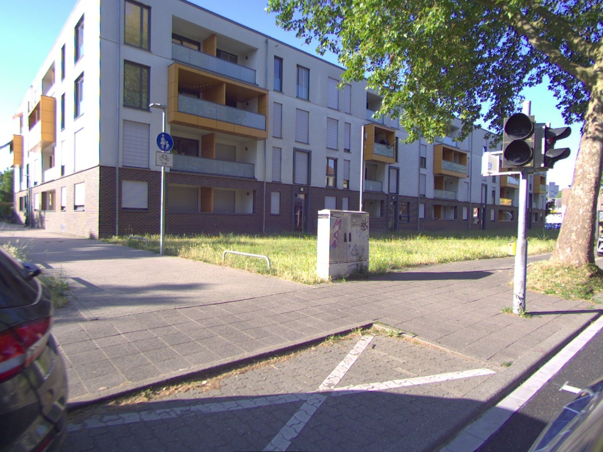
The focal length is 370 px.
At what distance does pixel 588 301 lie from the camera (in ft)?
23.8

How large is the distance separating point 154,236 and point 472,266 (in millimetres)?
14759

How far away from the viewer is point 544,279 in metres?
8.66

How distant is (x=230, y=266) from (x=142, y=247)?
5952mm

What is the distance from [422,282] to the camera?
321 inches

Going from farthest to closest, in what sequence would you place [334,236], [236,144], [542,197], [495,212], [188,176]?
[542,197]
[495,212]
[236,144]
[188,176]
[334,236]

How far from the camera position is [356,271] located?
8354 mm

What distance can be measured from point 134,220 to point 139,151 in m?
3.43

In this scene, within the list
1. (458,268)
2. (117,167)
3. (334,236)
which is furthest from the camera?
(117,167)

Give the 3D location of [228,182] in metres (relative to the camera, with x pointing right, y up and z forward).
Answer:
(-4.45, 2.57, 22.50)

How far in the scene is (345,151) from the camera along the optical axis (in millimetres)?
30098

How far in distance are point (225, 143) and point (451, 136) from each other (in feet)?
47.1

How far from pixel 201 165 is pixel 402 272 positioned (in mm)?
15291

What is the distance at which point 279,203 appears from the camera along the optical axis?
25.5 m

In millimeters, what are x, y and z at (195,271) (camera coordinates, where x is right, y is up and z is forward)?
(-2418, -987, 8336)

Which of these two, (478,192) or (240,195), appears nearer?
(240,195)

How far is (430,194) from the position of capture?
1567 inches

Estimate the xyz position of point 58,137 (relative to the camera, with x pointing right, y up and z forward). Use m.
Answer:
(-16.36, 5.71, 23.97)

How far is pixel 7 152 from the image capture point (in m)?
38.5

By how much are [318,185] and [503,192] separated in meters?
40.0

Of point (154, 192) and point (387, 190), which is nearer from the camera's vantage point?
point (154, 192)

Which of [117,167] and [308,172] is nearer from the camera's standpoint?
[117,167]

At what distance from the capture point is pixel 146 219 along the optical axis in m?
19.0
